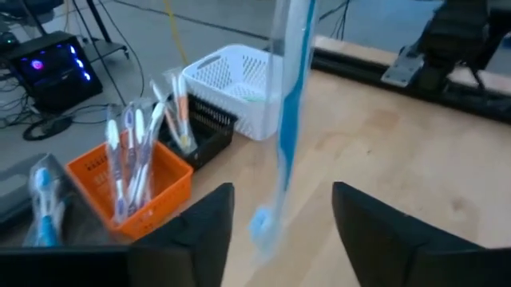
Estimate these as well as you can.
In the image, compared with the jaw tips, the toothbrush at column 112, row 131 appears higher.
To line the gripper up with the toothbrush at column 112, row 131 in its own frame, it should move 224 mm to the left and 53 mm down.
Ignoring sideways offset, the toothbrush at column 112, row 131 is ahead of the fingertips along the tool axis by 265 mm.
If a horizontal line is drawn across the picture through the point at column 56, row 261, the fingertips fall above it.
